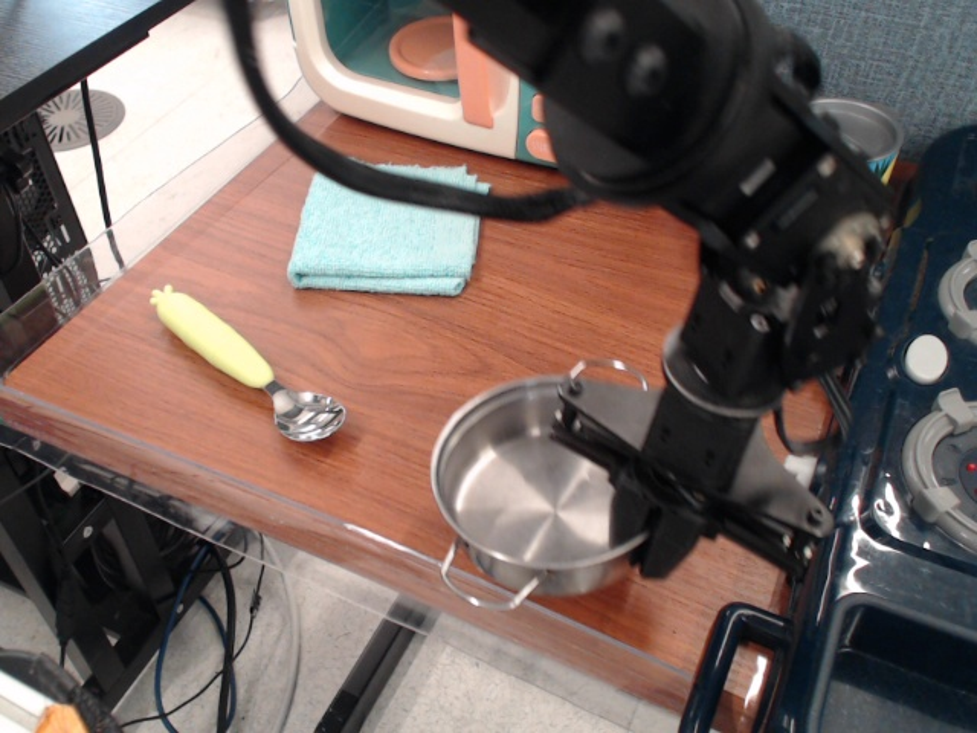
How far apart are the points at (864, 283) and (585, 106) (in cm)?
12.8
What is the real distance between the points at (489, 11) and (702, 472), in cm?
21.2
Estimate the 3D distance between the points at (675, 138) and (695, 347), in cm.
13.0
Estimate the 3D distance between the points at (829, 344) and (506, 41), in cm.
15.4
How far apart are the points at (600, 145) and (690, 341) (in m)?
0.125
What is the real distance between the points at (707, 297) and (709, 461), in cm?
6.4
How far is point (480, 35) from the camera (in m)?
0.157
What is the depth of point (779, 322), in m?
0.258
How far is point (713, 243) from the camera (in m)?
0.275
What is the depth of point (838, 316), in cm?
25.5
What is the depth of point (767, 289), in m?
0.267
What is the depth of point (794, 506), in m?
0.314
